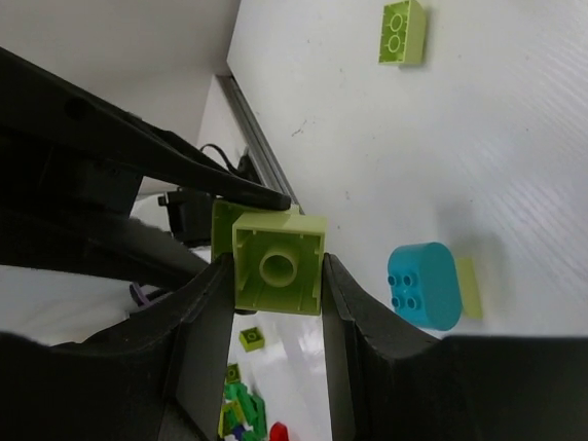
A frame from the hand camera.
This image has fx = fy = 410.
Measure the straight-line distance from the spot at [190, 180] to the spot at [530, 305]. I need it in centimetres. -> Best guess: 24.3 cm.
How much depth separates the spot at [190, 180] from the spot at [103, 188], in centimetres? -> Around 3.2 cm, I think.
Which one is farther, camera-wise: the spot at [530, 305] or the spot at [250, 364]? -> Probably the spot at [250, 364].
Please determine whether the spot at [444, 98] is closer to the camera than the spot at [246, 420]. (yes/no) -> Yes
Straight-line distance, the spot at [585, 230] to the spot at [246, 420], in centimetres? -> Close to 63.2 cm.
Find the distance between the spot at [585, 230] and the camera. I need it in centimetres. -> 23.5 cm from the camera.
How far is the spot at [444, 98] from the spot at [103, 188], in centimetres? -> Roughly 25.5 cm in a straight line.
